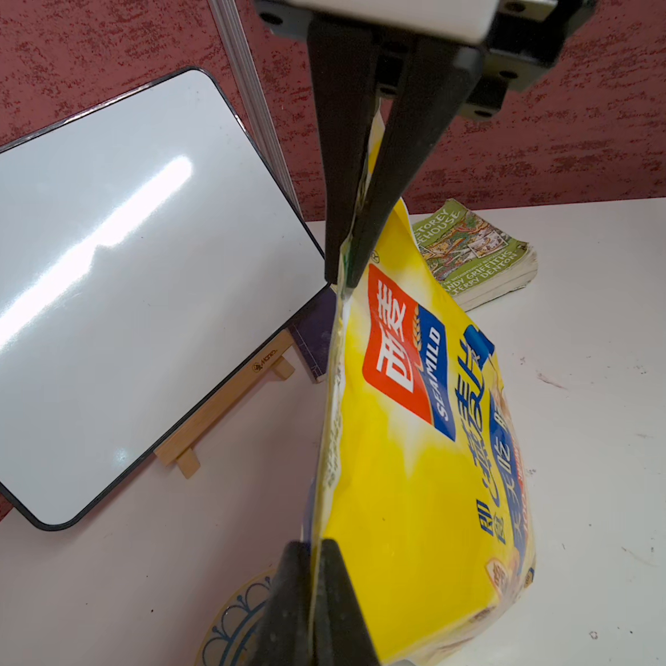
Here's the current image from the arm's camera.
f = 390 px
Compared with the jaws, the wooden easel is off to the left.
Compared with the jaws, the yellow pouch is off to the right.
Measured along the approach axis, the fingertips are short of the yellow pouch by 1.8 inches.
The remaining forward travel before the fingers are even with the wooden easel is 9.5 inches.
